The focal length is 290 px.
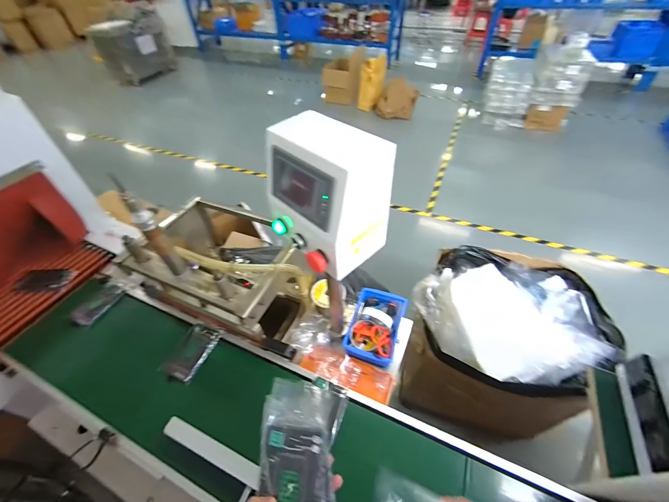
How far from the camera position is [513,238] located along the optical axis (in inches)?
78.74

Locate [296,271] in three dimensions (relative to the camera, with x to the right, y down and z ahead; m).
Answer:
(-0.093, 0.051, 0.715)

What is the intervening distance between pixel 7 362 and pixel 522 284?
63.63 inches

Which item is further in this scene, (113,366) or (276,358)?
(113,366)

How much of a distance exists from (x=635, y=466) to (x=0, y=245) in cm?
172.2

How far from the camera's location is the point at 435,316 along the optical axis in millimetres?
1002

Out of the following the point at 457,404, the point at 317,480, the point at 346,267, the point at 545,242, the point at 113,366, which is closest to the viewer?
the point at 317,480

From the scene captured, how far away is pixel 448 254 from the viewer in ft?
3.81

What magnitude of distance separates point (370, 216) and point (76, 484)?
1.53m

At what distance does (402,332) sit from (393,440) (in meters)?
0.32

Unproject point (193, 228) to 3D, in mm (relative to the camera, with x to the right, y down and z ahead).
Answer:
(-442, -70, 915)

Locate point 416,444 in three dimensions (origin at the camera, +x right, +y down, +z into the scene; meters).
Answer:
(0.160, 0.374, 0.565)

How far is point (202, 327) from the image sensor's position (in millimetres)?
783

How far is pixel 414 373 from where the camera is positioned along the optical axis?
115.9 cm

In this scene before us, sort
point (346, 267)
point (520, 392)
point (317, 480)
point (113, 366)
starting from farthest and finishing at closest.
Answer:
point (113, 366), point (520, 392), point (346, 267), point (317, 480)

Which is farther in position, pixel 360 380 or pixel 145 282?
pixel 145 282

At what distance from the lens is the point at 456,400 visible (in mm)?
1084

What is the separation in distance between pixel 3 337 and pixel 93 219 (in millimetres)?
434

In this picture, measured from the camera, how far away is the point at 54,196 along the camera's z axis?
947 millimetres

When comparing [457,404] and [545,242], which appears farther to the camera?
[545,242]

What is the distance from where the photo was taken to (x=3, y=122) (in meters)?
1.11

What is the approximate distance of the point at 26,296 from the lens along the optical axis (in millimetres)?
854

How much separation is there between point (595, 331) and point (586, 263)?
121.6 centimetres
